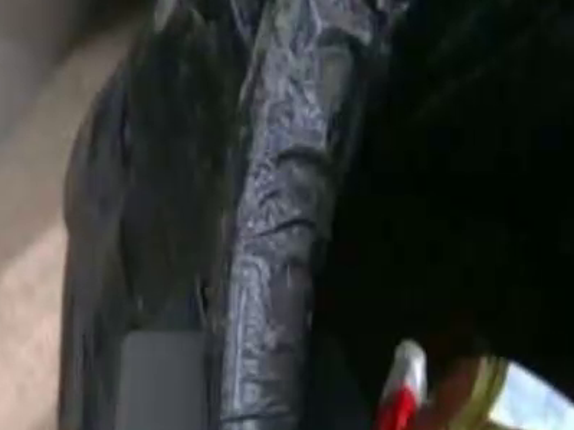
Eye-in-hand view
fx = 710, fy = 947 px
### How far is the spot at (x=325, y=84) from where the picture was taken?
0.106 m

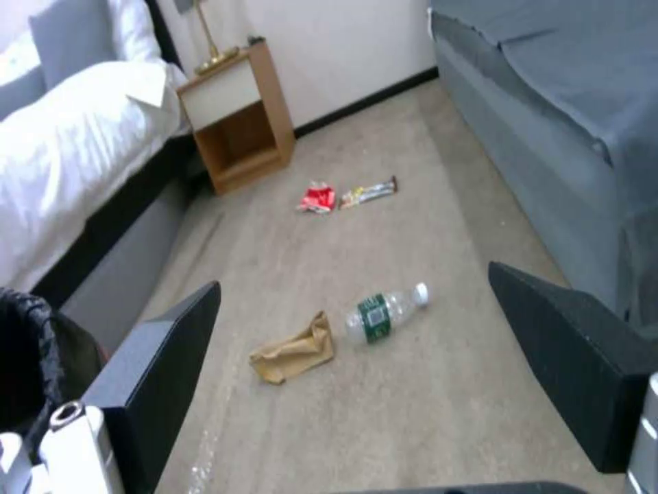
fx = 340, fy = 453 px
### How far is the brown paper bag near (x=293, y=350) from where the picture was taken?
0.717 m

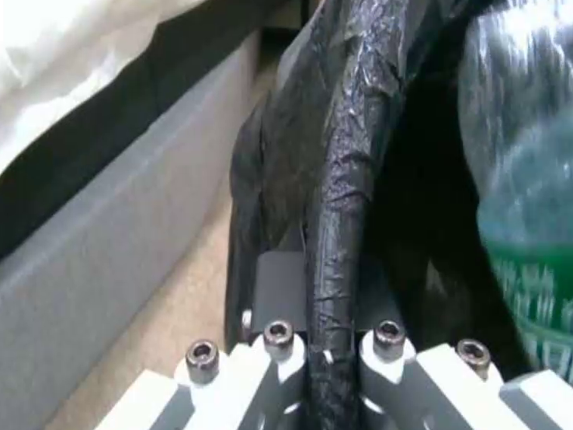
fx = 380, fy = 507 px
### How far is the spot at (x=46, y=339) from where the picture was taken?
0.429 m

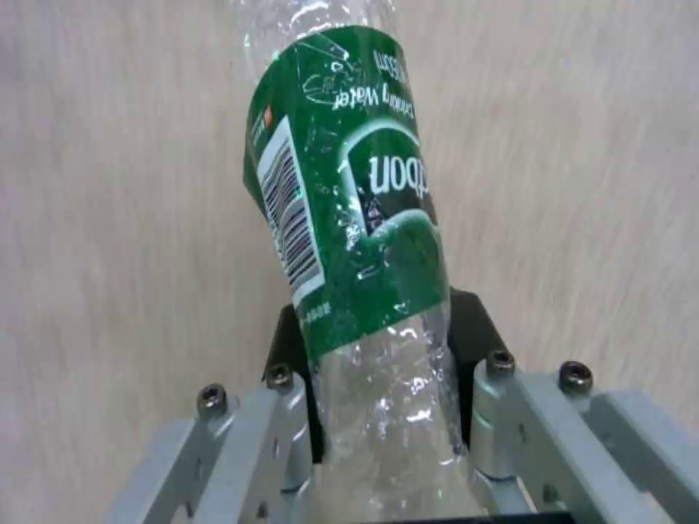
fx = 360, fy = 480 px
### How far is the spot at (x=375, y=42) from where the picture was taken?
0.093 m

